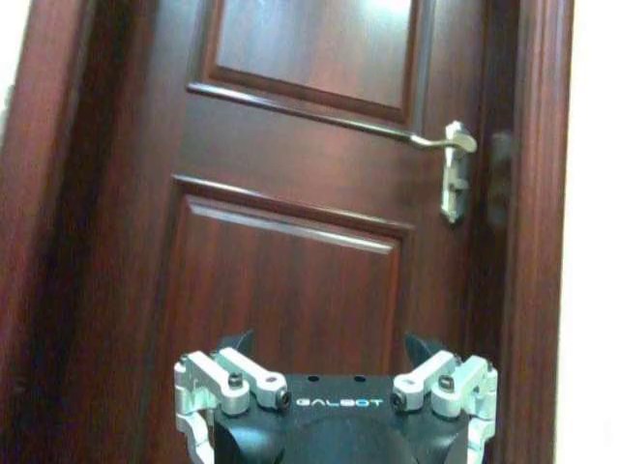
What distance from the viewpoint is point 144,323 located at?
1.727ft

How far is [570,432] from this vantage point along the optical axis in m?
0.46

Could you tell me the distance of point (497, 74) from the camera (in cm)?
56.1

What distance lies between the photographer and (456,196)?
0.58 meters

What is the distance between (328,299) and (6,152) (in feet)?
1.62

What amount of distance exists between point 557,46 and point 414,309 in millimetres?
391

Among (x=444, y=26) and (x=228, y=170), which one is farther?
(x=444, y=26)

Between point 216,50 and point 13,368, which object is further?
point 216,50

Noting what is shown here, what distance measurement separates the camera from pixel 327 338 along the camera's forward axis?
54.9 centimetres

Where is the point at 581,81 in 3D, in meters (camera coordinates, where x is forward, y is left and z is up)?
(0.515, -0.441, 0.191)

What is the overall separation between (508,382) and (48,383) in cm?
68.4

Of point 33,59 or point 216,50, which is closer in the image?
point 33,59

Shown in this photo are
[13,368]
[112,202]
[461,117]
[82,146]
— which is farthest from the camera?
[461,117]

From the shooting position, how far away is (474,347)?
1.757 ft

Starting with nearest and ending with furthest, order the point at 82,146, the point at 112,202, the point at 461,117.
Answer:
the point at 82,146 → the point at 112,202 → the point at 461,117

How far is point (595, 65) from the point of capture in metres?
0.52

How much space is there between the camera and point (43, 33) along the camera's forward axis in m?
0.44

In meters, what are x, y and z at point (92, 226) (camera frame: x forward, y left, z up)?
(0.519, 0.372, 0.011)

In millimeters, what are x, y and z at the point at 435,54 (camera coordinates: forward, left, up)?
(606, -236, 264)

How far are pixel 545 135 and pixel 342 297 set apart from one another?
0.37 meters

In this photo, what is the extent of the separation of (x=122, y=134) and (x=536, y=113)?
68.8cm

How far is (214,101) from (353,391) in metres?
0.53

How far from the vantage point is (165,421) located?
518 mm
